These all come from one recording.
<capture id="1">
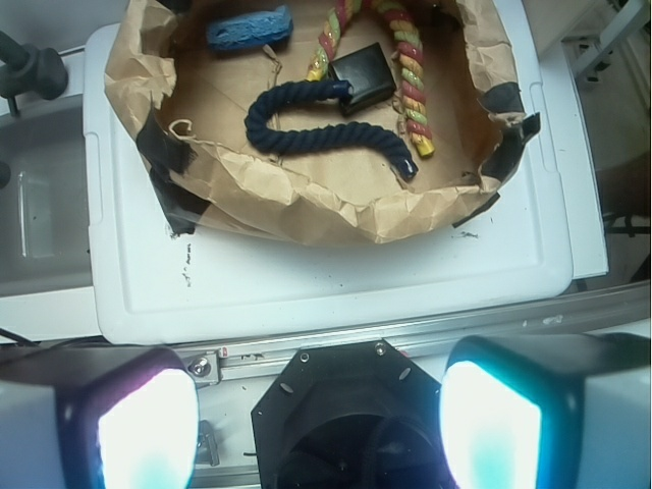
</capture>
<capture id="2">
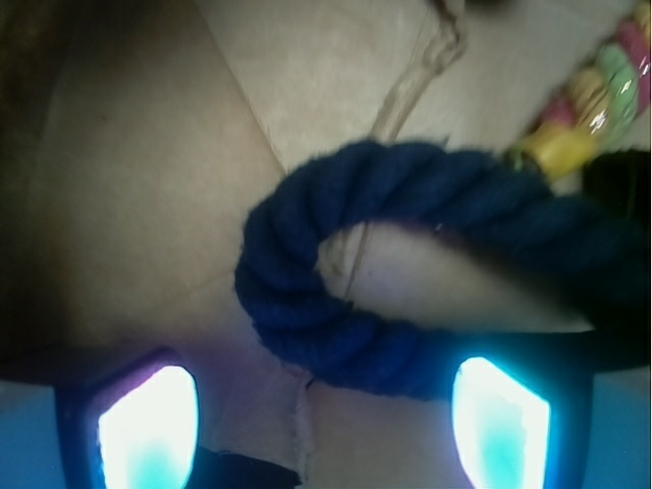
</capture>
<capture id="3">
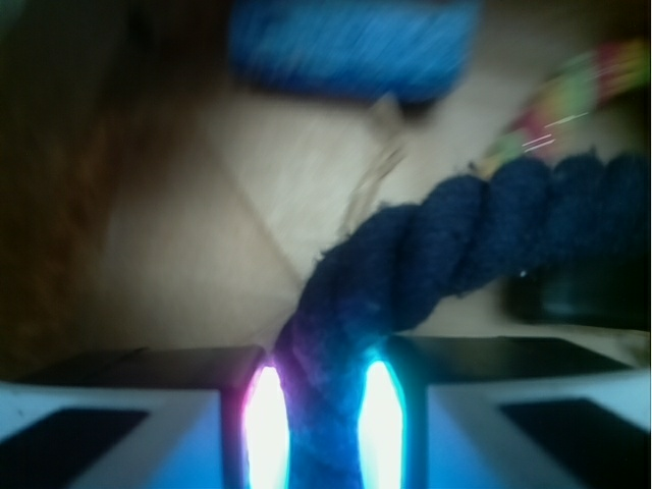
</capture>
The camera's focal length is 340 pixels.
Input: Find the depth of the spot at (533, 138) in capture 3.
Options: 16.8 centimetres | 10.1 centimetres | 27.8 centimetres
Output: 10.1 centimetres
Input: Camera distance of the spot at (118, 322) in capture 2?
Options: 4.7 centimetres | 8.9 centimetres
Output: 8.9 centimetres
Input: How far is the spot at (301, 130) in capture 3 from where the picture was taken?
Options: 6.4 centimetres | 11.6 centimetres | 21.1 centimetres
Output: 11.6 centimetres
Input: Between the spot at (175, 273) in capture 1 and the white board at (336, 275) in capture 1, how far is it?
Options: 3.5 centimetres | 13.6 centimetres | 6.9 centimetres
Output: 13.6 centimetres
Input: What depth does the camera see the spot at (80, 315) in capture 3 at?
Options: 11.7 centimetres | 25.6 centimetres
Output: 11.7 centimetres
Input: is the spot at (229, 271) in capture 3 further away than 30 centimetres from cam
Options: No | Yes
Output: No
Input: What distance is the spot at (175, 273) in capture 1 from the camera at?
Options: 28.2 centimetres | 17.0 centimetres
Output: 28.2 centimetres
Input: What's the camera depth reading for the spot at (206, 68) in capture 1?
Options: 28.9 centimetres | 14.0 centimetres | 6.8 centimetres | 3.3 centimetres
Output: 28.9 centimetres
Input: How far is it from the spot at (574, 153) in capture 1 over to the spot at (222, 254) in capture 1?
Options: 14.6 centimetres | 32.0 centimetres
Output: 32.0 centimetres
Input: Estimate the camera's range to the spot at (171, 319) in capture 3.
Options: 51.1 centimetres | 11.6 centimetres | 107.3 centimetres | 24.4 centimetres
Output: 11.6 centimetres
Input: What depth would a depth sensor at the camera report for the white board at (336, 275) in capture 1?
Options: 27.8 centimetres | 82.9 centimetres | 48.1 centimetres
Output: 27.8 centimetres
